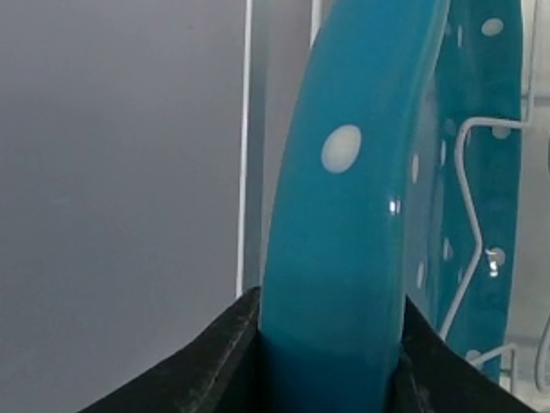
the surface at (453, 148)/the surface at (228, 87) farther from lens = surface at (228, 87)
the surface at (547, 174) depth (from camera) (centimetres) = 28
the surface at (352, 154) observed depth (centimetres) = 10
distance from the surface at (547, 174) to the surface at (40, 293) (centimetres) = 20
